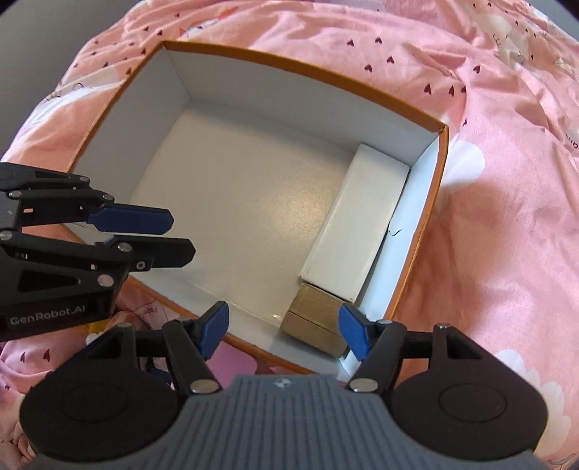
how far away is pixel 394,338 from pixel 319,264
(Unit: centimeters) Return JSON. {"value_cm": 14.8}
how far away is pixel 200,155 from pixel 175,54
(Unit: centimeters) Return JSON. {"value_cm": 13.0}
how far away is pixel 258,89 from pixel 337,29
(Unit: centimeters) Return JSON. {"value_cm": 20.2}
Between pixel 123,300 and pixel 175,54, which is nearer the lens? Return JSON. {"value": "pixel 175,54"}
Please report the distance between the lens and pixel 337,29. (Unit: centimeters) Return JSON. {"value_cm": 30.1}
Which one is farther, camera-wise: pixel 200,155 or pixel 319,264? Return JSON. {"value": "pixel 200,155"}
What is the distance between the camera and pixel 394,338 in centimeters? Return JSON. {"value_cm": 8.0}
